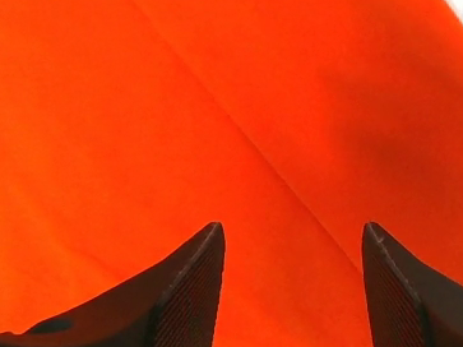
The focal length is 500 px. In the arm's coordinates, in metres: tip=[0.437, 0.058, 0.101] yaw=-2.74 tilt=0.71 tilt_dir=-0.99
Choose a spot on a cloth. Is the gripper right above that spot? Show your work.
Cloth: pixel (144, 49)
Where the gripper would land: (323, 180)
Offset right in the image ≈ -0.085 m
Offset up in the image ≈ 0.060 m
Image right, in the arm's axes = (cos(yaw), sin(yaw)) = (cos(-2.74), sin(-2.74)) = (-0.920, -0.391)
Image up, in the arm's axes = (-sin(yaw), cos(yaw)) = (0.391, -0.920)
Move = offset right · image right + offset up · image up = -0.085 · (-0.920, -0.391) + 0.060 · (0.391, -0.920) = (0.102, -0.022) m
Target = tip + move = (0.437, 0.058) + (0.102, -0.022) = (0.539, 0.036) m
Length of the move = √(0.102² + (-0.022)²) = 0.104 m
Lined up (within 0.02 m)? 0.104 ≥ 0.02, so no
